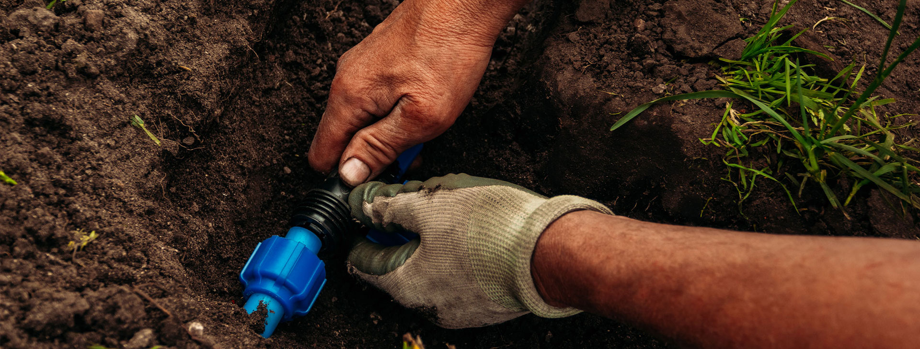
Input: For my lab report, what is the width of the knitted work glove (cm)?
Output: 10 cm
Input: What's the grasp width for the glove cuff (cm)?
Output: 7 cm
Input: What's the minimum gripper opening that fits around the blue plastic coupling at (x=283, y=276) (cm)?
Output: 5 cm
